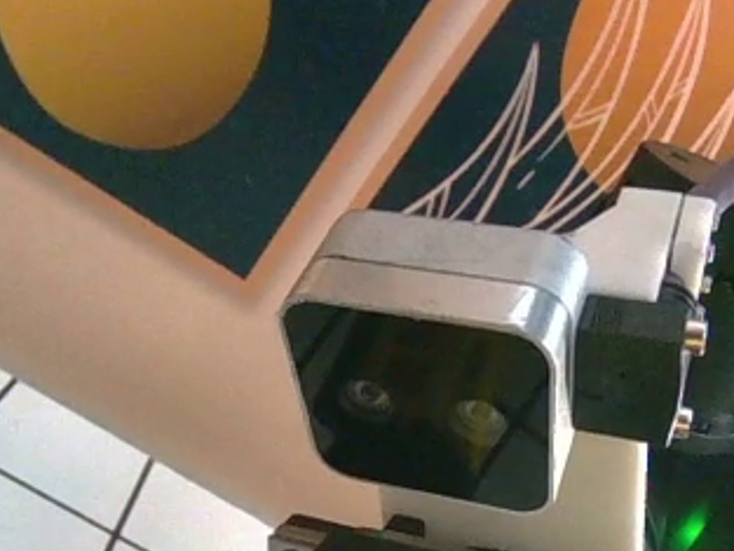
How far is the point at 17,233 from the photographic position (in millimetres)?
659

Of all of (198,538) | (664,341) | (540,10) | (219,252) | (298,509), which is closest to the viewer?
(664,341)

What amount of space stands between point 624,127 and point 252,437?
351 mm

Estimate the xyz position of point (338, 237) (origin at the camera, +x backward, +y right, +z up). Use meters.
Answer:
(-0.144, -0.004, 0.005)

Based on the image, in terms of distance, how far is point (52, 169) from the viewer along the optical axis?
0.647m

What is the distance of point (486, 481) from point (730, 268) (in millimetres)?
90

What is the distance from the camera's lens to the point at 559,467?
139 mm

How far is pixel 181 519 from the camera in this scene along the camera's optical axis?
574 millimetres

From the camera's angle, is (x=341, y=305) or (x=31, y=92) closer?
(x=341, y=305)

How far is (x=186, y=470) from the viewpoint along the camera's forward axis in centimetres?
71.2

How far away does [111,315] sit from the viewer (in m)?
0.676

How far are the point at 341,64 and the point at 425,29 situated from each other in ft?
0.194

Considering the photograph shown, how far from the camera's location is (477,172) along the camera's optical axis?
2.121 ft

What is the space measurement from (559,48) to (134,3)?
27.4 cm

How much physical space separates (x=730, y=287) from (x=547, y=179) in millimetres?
452

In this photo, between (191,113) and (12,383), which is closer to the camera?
(12,383)

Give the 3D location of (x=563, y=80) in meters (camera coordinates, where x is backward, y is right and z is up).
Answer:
(-0.627, 0.131, 0.127)

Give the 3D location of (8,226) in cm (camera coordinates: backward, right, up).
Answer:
(-65.8, -24.8, 3.3)

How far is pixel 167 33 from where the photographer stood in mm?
622

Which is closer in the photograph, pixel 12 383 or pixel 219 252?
pixel 12 383

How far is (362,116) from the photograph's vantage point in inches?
25.04

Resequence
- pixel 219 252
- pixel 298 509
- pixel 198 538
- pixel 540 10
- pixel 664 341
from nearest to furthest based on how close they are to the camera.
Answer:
pixel 664 341
pixel 198 538
pixel 540 10
pixel 219 252
pixel 298 509

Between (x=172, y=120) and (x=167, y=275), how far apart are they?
108mm
